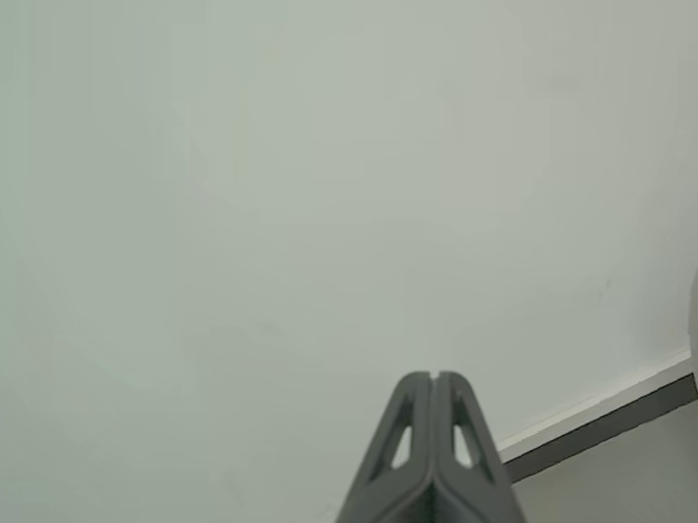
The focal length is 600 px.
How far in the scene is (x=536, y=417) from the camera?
2.371 feet

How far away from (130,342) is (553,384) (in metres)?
0.517

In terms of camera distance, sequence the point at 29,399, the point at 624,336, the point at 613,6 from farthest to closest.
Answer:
1. the point at 29,399
2. the point at 624,336
3. the point at 613,6

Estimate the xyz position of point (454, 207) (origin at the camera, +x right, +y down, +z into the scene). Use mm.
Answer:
(112, -57, 641)

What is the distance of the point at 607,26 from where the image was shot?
0.558 m

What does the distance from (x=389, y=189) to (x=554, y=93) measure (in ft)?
0.623

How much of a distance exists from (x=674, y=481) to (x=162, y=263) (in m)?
0.634

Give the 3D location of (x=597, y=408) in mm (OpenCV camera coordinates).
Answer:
(307, 180, 693)

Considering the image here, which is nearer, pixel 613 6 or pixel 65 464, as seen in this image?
pixel 613 6

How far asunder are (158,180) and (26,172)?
139 millimetres

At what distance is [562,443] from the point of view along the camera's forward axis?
726 mm

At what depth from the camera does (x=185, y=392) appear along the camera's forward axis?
0.774m

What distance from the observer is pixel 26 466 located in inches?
33.63

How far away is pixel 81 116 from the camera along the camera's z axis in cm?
66.4

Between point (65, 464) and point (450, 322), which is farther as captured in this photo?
point (65, 464)

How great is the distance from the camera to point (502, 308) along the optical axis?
0.675m

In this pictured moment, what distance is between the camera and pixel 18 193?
2.311ft

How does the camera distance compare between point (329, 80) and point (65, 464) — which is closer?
point (329, 80)

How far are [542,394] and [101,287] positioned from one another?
0.538 metres

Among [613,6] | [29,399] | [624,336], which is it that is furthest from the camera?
[29,399]

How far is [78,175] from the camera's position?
2.255 ft

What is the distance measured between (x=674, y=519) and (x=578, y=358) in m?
0.213

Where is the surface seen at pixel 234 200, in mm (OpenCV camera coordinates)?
(-119, -62, 673)
